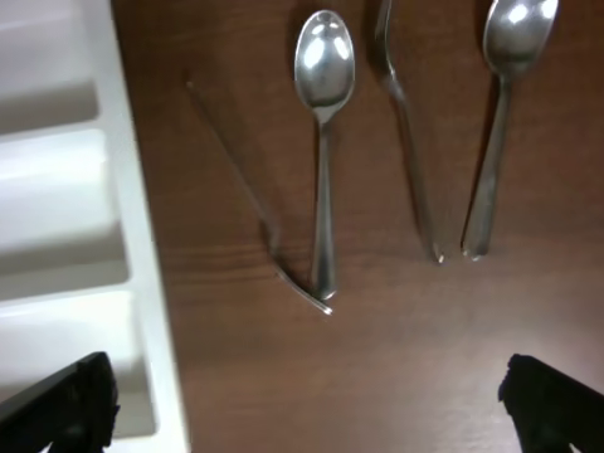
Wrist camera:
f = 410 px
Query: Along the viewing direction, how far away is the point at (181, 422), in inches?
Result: 10.2 in
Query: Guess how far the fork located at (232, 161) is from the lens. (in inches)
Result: 11.7 in
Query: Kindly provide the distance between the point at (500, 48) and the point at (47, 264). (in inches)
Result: 14.2 in
